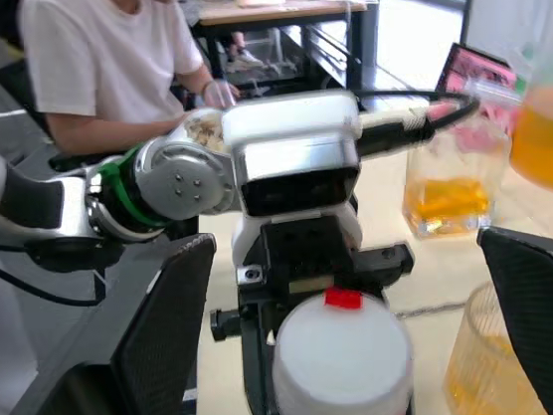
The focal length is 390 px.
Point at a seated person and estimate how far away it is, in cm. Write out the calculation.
Position in the image: (120, 48)
Edge pixels: (32, 84), (184, 18)
Size in pixels = sqrt((184 - 32)**2 + (84 - 18)**2) = 166 px
Actual size ~ 38.6 cm
Depth = focal length * actual size / size in pixels = 390 * 38.6 / 166 = 90.7 cm
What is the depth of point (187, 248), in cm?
8.5
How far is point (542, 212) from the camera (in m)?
0.48
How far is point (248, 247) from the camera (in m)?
0.18
